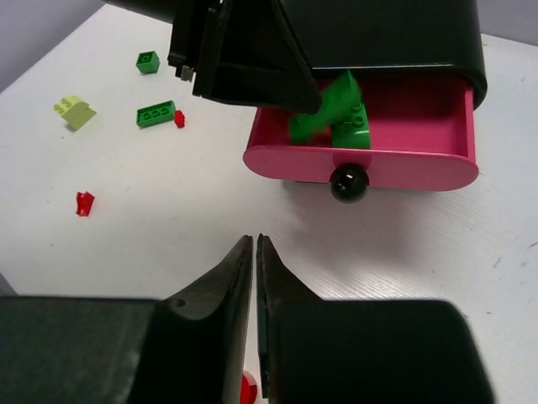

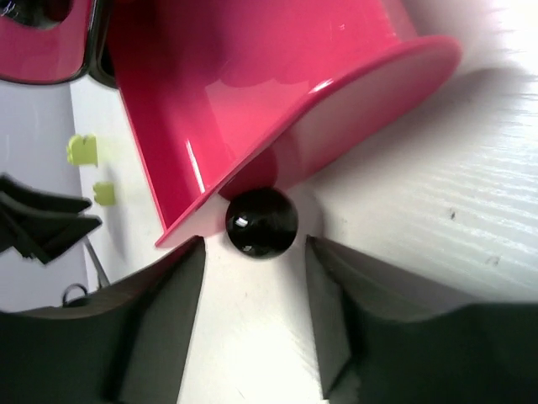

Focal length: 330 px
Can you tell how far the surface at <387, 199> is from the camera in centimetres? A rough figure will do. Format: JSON {"value_cm": 12}
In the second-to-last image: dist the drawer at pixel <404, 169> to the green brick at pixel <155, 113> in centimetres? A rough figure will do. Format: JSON {"value_cm": 43}
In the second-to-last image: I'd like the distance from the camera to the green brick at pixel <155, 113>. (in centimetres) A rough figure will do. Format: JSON {"value_cm": 54}
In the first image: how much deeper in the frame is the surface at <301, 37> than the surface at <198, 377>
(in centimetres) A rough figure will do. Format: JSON {"value_cm": 24}
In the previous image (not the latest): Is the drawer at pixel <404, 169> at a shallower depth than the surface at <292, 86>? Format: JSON {"value": false}
